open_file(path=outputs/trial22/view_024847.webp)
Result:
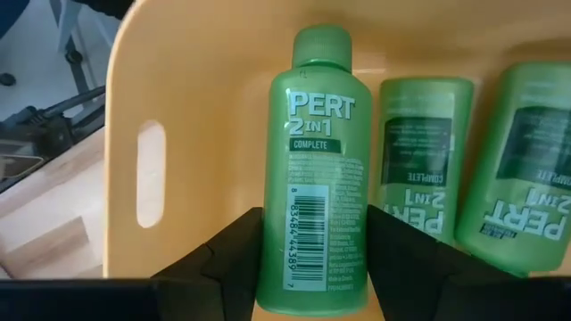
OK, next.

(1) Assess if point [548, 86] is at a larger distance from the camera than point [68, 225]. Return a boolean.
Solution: False
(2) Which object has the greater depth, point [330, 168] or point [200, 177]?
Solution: Point [200, 177].
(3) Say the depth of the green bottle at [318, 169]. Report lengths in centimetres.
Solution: 8.4 cm.
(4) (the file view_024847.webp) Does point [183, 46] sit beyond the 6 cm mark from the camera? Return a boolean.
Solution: True
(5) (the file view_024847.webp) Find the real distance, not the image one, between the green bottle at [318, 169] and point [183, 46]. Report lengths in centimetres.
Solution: 8.1 cm.
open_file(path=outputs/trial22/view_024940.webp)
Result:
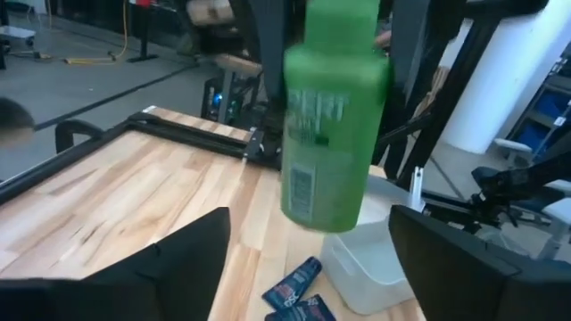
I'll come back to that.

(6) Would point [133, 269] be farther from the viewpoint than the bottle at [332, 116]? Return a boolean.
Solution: False
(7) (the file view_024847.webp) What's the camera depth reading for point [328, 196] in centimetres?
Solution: 8.4 cm.
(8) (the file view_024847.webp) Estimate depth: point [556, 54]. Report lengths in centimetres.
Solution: 11.2 cm.
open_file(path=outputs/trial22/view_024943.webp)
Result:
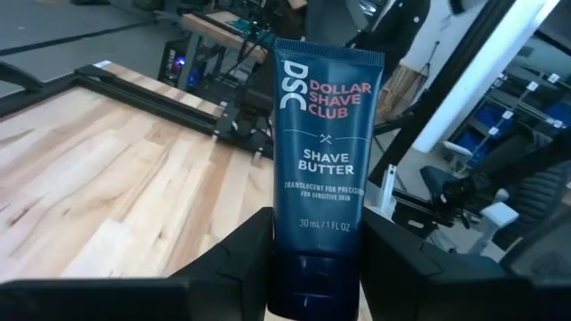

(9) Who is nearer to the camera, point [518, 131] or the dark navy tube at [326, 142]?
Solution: The dark navy tube at [326, 142].
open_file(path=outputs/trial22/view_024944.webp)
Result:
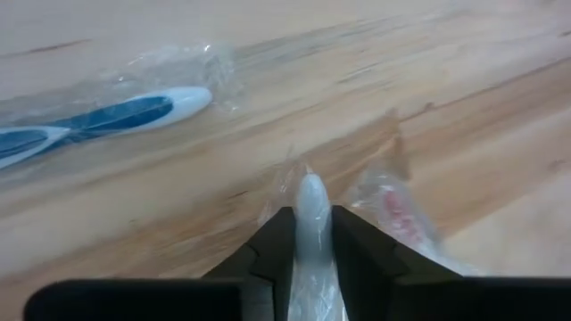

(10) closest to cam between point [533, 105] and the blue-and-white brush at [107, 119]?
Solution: The blue-and-white brush at [107, 119].
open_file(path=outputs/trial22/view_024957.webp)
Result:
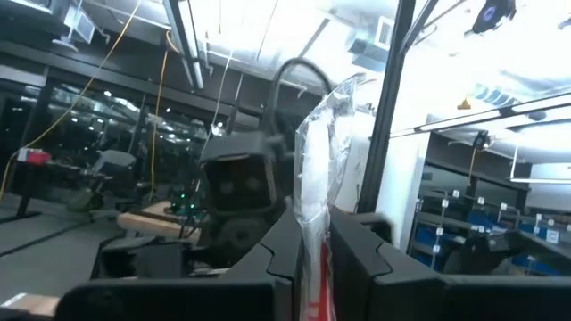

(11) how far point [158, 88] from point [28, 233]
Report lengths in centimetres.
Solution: 253.4 cm.
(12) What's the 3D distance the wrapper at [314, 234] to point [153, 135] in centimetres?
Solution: 491.5 cm.
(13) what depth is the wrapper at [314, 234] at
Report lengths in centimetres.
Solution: 8.9 cm.
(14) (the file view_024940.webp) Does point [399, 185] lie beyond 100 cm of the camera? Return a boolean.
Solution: False
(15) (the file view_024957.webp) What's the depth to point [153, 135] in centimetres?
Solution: 451.0 cm.
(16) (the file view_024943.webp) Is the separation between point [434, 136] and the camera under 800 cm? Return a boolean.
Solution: True
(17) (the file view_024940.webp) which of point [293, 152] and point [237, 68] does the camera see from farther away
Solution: Point [237, 68].
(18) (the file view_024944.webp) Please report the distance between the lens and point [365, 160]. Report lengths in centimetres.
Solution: 15.1 cm.
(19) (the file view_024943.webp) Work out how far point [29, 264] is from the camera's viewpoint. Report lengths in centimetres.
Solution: 30.2 cm.
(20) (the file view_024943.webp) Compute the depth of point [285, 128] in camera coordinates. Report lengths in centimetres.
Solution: 9.2 cm.
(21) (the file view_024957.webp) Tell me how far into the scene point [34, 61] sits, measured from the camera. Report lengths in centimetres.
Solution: 414.8 cm.
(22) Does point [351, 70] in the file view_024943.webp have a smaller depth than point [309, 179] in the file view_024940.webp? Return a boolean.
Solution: True
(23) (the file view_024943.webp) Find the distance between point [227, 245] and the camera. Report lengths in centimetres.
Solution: 7.2 cm.
